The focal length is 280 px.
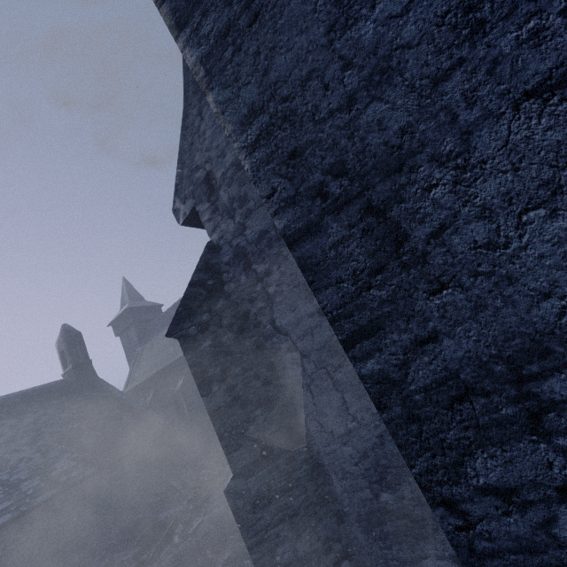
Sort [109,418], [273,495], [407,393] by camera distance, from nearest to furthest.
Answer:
[407,393] < [273,495] < [109,418]

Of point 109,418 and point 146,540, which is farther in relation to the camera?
point 109,418

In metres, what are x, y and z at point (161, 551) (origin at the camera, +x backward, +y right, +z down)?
(-8.26, -3.55, 7.81)

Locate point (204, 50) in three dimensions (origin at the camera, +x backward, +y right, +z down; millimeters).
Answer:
(-1824, -510, -1502)

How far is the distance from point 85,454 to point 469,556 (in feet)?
60.9

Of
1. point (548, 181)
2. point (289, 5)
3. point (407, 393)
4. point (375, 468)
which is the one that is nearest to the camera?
point (548, 181)

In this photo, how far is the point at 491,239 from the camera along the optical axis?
1.11 meters

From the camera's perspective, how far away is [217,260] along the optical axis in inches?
202

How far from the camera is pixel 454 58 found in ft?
3.76

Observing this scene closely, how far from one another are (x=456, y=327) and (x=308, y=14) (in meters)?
1.69

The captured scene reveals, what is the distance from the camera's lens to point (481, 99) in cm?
111

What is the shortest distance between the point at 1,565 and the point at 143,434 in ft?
21.2

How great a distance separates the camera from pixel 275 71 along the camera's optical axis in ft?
5.14

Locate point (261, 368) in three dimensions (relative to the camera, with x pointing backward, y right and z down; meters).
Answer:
(-4.71, -0.36, 1.40)

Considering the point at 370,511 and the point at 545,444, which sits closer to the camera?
the point at 545,444

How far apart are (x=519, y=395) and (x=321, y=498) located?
4.19 meters

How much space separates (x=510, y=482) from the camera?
110 centimetres

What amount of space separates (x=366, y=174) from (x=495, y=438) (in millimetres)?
1238

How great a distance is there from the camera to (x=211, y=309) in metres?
4.94

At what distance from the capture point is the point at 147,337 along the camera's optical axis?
1175 inches

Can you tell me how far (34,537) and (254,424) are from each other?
46.0 feet

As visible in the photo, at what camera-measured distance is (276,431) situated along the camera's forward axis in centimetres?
447

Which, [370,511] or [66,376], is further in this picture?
[66,376]
